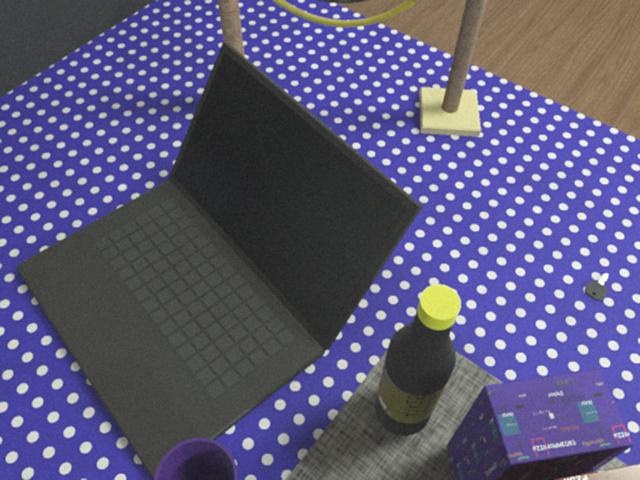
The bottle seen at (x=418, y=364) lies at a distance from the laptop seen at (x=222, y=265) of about 315 millimetres.
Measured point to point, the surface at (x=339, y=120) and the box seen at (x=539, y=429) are 558 millimetres apart.
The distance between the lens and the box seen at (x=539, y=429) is 455 millimetres.
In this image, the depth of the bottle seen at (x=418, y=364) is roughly 490 millimetres.
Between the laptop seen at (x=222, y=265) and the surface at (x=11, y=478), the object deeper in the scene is the laptop seen at (x=222, y=265).
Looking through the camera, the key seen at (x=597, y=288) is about 719 millimetres away.
